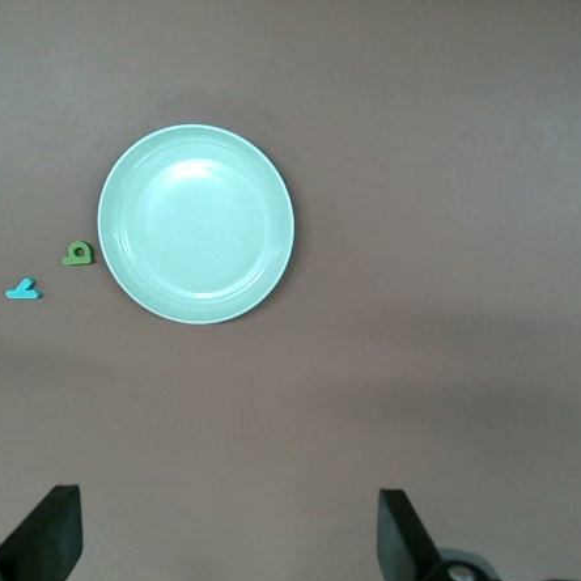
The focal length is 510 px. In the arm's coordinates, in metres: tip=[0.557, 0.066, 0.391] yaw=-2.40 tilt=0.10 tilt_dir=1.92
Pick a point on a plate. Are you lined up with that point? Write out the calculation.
Plate: at (195, 212)
Going straight down, the gripper lands at: (268, 294)
Offset right in the image ≈ -0.075 m
Offset up in the image ≈ 0.088 m
Image right, in the arm's axes = (cos(yaw), sin(yaw)) = (cos(-2.40), sin(-2.40)) = (-0.737, -0.675)
Image up, in the arm's axes = (-sin(yaw), cos(yaw)) = (0.675, -0.737)
Move = offset right × image right + offset up × image up = -0.075 × (-0.737, -0.675) + 0.088 × (0.675, -0.737) = (0.115, -0.014) m
New position = tip + move = (0.557, 0.066) + (0.115, -0.014) = (0.672, 0.052) m
Length of the move = √(0.115² + (-0.014)²) = 0.116 m
Lined up (within 0.02 m)? 0.116 ≥ 0.02, so no
